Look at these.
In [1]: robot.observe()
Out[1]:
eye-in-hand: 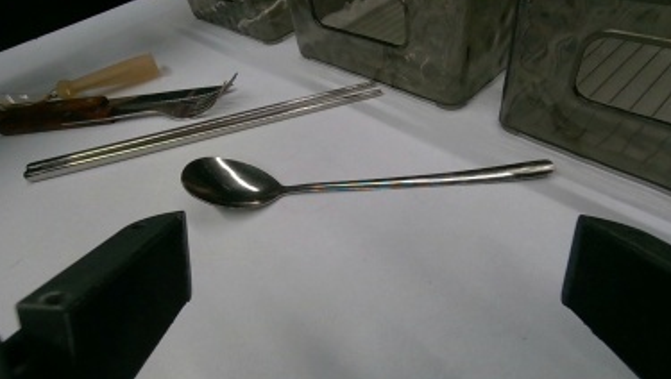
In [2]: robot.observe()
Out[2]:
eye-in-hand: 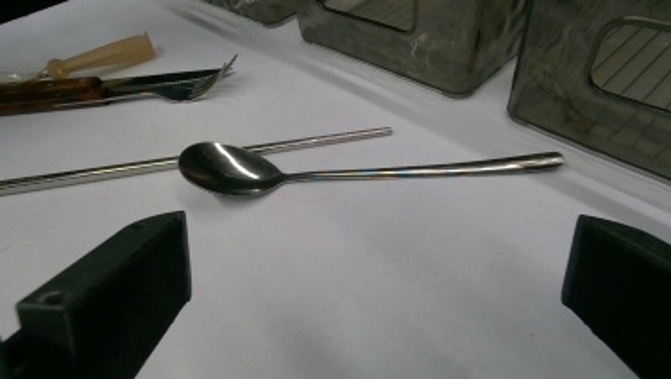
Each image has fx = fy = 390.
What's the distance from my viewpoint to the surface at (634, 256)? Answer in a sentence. The surface at (634, 256) sits about 66 millimeters away.
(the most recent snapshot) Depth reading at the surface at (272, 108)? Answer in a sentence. It's about 246 millimeters away.
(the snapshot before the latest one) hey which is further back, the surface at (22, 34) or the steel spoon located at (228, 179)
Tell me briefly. Probably the surface at (22, 34).
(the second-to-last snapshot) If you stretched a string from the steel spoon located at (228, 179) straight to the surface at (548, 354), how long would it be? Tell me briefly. About 157 millimeters.
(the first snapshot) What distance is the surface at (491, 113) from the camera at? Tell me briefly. Depth: 221 millimeters.
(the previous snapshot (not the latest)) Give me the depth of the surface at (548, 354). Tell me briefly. About 128 millimeters from the camera.
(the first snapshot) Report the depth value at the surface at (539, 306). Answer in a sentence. I'd estimate 140 millimeters.
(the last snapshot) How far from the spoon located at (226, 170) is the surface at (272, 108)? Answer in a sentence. It comes to 70 millimeters.
